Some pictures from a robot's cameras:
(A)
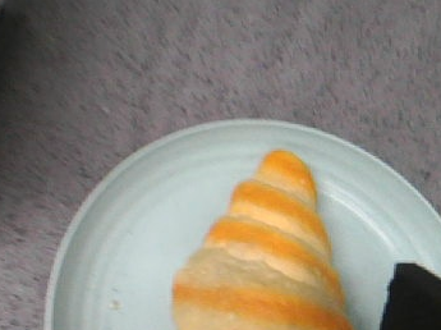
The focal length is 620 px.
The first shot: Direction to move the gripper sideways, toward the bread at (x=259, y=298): right.
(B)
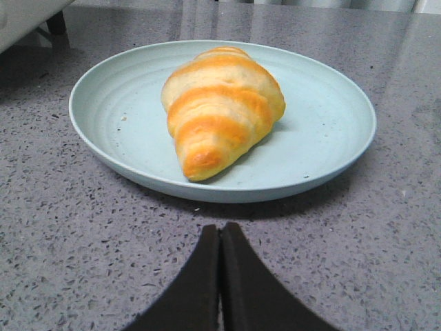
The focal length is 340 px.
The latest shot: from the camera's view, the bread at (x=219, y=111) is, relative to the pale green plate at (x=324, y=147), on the left.
